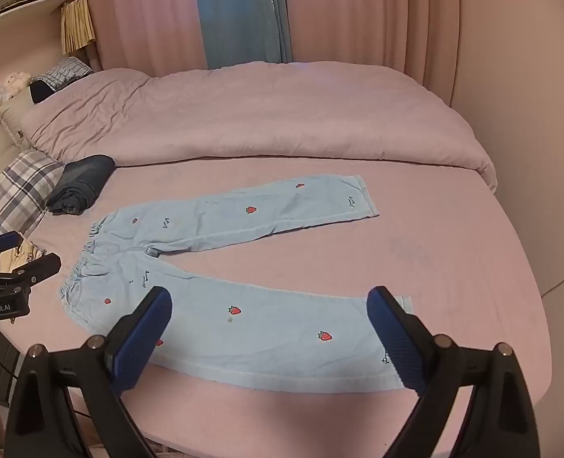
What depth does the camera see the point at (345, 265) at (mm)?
434
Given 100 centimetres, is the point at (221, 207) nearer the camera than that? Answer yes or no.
Yes.
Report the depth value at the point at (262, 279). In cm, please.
43.2
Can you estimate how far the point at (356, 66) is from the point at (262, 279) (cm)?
111.9
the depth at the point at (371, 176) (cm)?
58.4
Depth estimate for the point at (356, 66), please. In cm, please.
99.5
